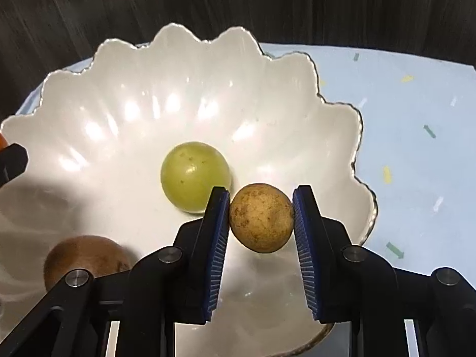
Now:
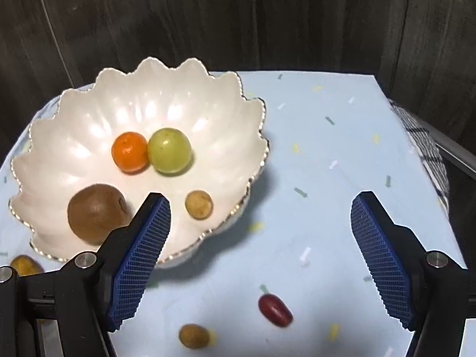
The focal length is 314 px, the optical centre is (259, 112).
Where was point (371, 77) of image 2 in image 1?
[471, 69]
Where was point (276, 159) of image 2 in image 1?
hidden
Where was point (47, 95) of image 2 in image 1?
[48, 68]
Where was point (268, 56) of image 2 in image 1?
[324, 24]
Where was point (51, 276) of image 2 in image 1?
on the gripper
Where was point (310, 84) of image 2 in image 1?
[397, 72]
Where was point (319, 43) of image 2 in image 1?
[395, 14]
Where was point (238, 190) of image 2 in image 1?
hidden
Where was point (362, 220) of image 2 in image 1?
on the gripper
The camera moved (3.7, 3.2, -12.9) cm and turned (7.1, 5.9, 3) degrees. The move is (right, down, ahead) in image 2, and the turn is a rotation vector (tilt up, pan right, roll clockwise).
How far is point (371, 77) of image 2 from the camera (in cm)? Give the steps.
Match in image 1: (471, 69)
Lens distortion: too large to triangulate
Depth by eye ≈ 45.1 cm
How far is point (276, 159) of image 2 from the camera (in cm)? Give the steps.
Match in image 1: hidden, so can't triangulate
Depth by eye ≈ 34.8 cm
